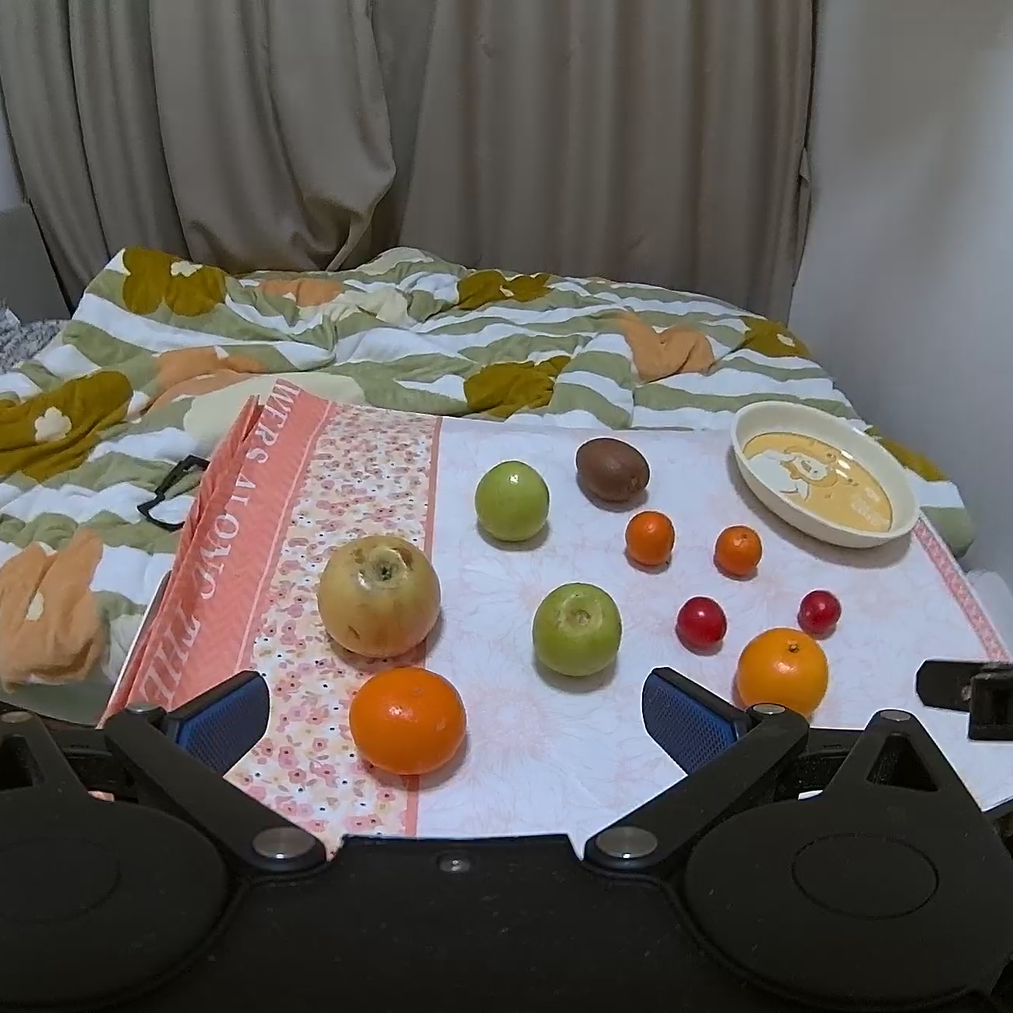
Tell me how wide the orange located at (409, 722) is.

approx. 57 millimetres

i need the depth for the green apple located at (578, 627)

approx. 309 millimetres

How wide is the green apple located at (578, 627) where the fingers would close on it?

approx. 50 millimetres

